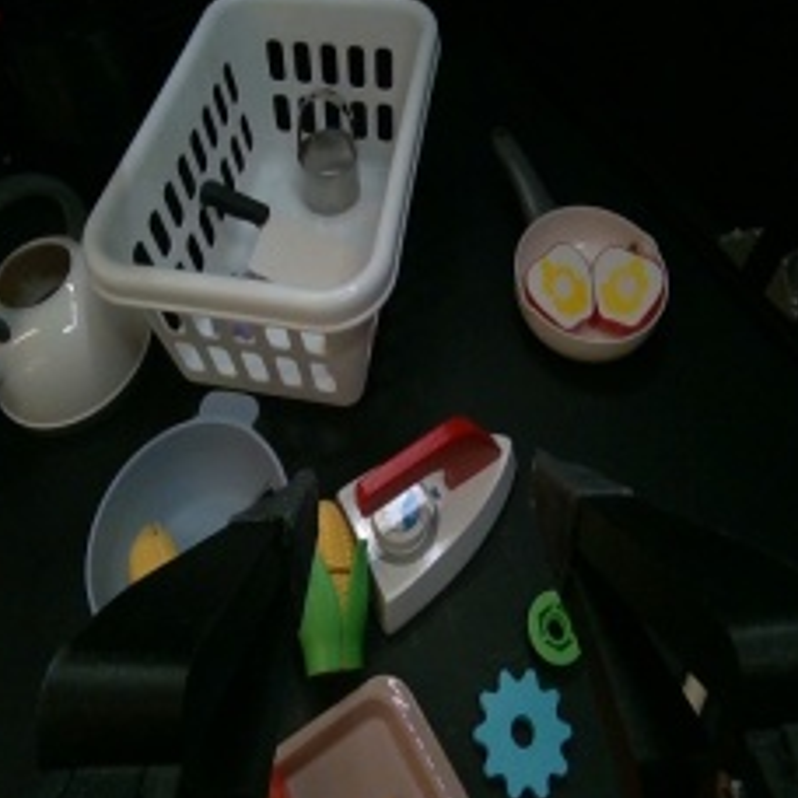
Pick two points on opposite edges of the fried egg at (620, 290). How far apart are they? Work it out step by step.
Physical size ≈ 4.9 cm
Endpoints: (596, 290), (663, 290)
Size in pixels = 663 - 596 = 67 px
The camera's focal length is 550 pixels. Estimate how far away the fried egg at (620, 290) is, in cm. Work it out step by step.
Distance from the camera = focal length · physical size / size in pixels = 550 · 4.9 / 67 = 40.2 cm
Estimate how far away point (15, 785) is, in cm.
31.6
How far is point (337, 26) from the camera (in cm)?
46.7
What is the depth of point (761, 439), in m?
0.399
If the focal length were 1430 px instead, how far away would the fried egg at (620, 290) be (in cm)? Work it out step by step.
Distance from the camera = focal length · physical size / size in pixels = 1430 · 4.9 / 67 = 104.6 cm
